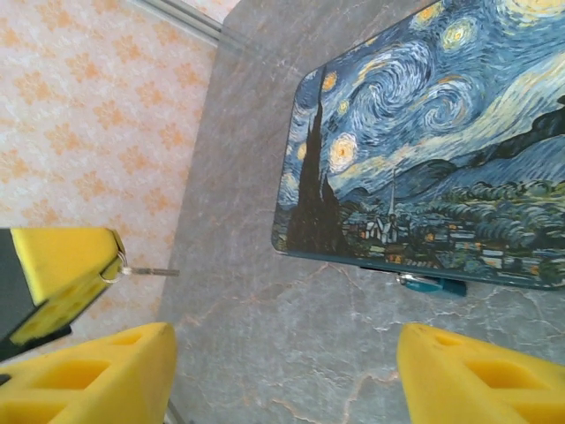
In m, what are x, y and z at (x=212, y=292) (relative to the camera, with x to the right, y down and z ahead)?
(-0.100, 0.114, 0.468)

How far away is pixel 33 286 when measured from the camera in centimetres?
14.3

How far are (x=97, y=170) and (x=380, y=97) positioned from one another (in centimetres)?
62.7

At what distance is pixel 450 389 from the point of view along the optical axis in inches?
2.59

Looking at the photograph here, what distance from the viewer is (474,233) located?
124 mm

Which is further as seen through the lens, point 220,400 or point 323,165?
point 220,400

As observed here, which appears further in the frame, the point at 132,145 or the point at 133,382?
the point at 132,145

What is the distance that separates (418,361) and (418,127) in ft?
0.353

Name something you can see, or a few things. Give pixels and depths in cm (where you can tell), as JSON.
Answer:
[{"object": "key", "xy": [157, 272]}, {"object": "padlock", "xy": [433, 284], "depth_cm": 18.2}]

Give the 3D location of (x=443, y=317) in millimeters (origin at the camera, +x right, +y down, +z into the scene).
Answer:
(93, 64, 203)

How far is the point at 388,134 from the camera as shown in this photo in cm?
16.9

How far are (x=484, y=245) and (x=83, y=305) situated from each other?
0.191m

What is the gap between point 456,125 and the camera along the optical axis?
0.140 metres

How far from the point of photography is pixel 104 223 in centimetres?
65.9

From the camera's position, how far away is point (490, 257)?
0.118 meters

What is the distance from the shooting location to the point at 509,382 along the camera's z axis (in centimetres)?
7.0

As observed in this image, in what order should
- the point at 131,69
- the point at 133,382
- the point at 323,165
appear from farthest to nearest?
1. the point at 131,69
2. the point at 323,165
3. the point at 133,382

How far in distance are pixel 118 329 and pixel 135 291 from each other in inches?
2.94
